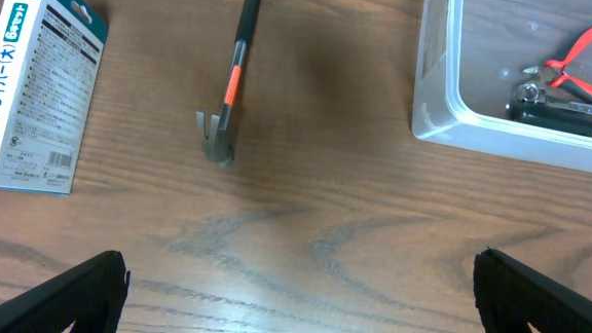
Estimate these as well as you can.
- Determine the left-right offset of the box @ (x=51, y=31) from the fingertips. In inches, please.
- Left by 7.0 in.
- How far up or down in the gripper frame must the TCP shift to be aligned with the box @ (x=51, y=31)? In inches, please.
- Up by 1.8 in.
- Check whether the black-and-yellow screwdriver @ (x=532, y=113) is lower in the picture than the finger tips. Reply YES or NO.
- NO.
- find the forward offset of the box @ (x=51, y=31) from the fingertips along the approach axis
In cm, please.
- Approx. 16.7 cm.
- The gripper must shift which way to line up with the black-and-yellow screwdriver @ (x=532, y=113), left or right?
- Right.
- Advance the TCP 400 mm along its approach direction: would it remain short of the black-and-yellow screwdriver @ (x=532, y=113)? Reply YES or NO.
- NO.
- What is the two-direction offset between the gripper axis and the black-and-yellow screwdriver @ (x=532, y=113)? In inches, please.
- Right by 8.1 in and down by 1.3 in.
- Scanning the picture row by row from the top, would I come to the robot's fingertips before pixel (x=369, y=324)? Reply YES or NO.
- YES.
